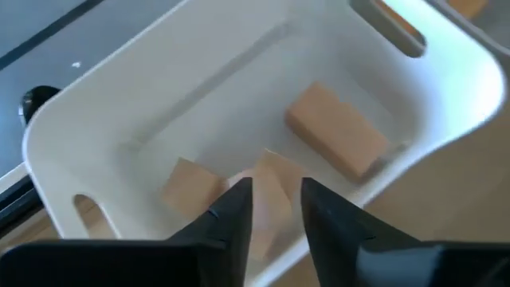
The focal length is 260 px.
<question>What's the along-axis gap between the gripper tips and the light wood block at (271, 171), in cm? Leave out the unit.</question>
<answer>5.0</answer>
